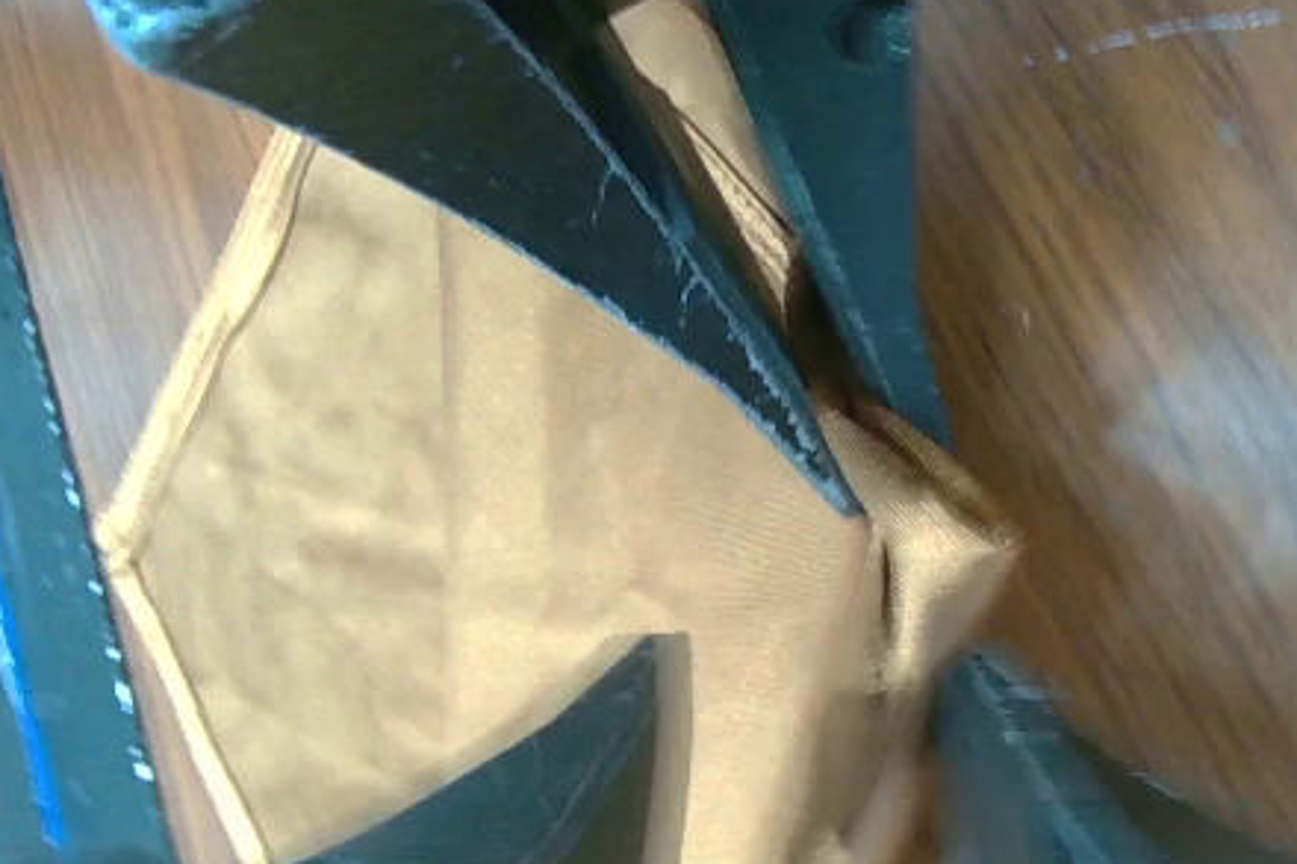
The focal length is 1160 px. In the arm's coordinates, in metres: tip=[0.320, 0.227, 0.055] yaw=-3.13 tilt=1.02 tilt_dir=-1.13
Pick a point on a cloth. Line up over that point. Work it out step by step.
Cloth: pixel (422, 485)
Going straight down, the gripper lands at: (960, 633)
Gap right in the picture ≈ -0.135 m
Gap up in the picture ≈ 0.027 m
Picture right, in the arm's axes = (cos(yaw), sin(yaw)) = (cos(-3.13), sin(-3.13)) = (-1.000, -0.012)
Picture up, in the arm's axes = (-sin(yaw), cos(yaw)) = (0.012, -1.000)
Move = gap right × picture right + gap up × picture up = -0.135 × (-1.000, -0.012) + 0.027 × (0.012, -1.000) = (0.135, -0.025) m
Goal = tip + move = (0.320, 0.227) + (0.135, -0.025) = (0.455, 0.202) m
Length of the move = √(0.135² + (-0.025)²) = 0.137 m
Lined up already (within 0.02 m)? 0.137 ≥ 0.02, so no
